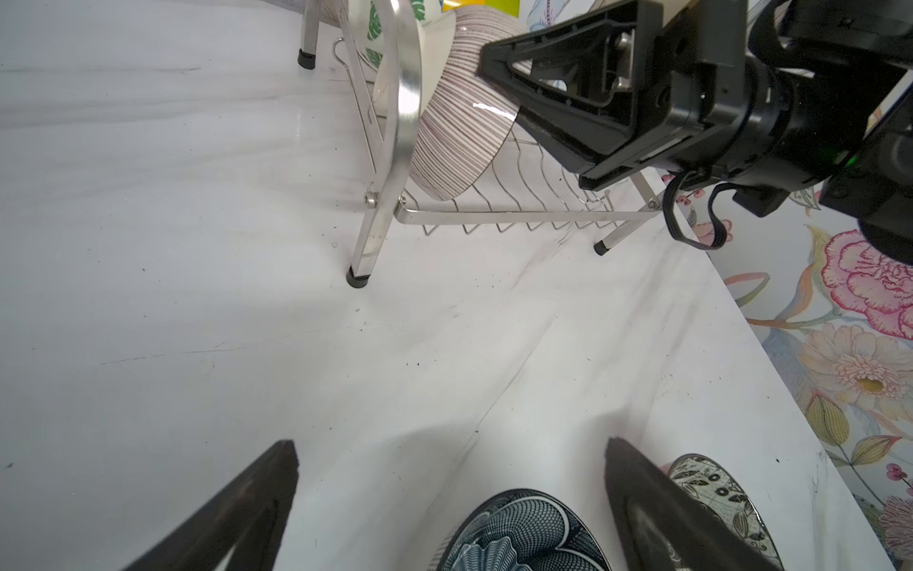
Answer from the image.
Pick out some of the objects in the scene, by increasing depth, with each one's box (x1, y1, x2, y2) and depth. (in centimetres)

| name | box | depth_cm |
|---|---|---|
| white floral cup | [372, 11, 456, 117] | 17.4 |
| black patterned bowl | [428, 489, 611, 571] | 18.3 |
| black patterned bowl | [667, 454, 782, 569] | 24.7 |

